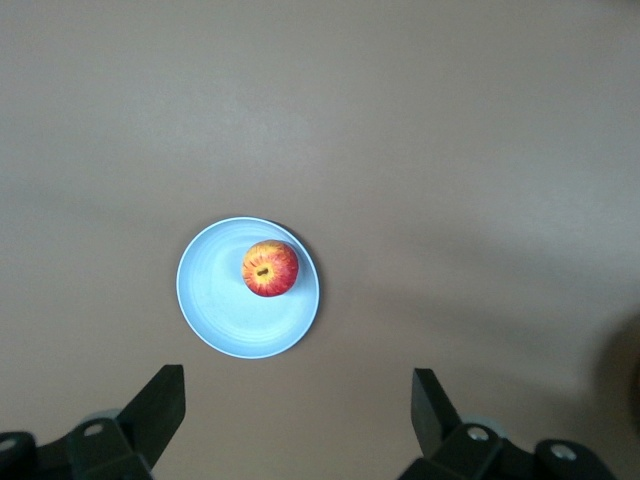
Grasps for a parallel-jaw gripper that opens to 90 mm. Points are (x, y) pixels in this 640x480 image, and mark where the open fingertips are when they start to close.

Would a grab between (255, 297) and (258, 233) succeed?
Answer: Yes

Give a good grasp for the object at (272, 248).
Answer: [[249, 240], [295, 291]]

